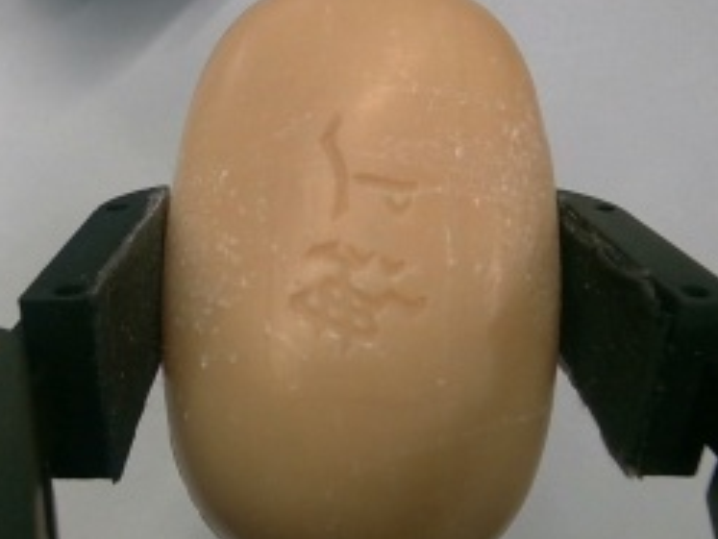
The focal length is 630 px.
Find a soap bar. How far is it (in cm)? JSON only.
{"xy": [361, 306], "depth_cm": 8.1}
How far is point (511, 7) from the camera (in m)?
0.23
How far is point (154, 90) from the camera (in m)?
0.23
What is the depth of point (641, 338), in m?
0.08
